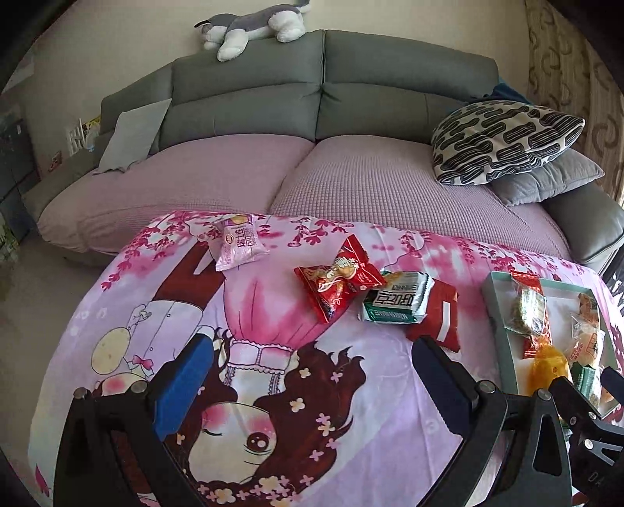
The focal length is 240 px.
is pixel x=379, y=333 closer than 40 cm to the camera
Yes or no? yes
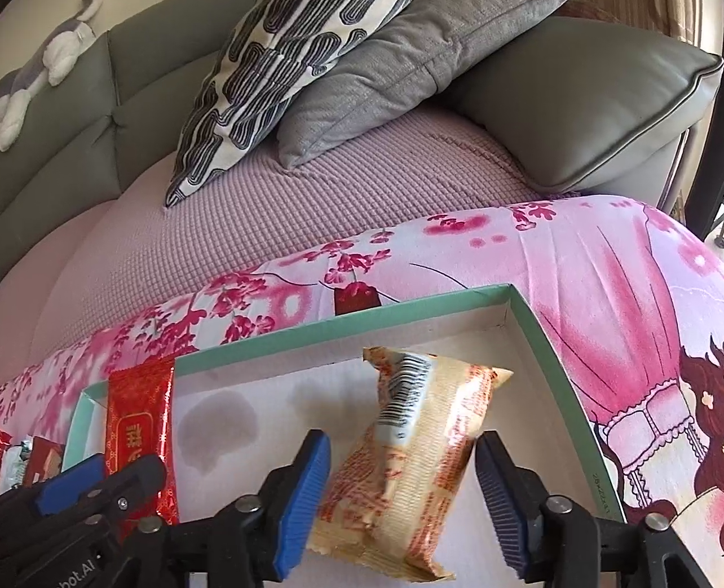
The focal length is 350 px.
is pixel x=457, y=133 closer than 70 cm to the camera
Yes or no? yes
